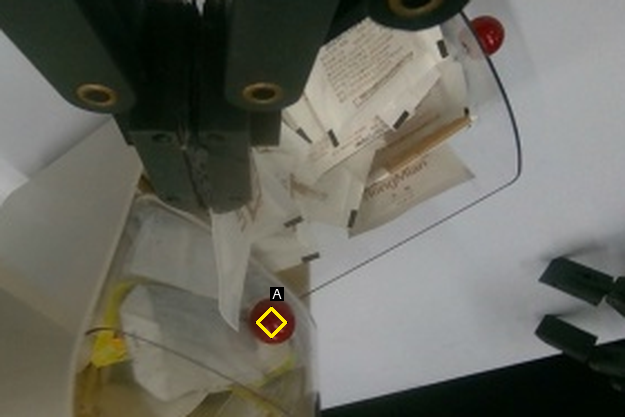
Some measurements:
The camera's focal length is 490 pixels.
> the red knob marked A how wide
0.7 inches wide.
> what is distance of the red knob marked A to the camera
The camera is 7.0 inches from the red knob marked A.
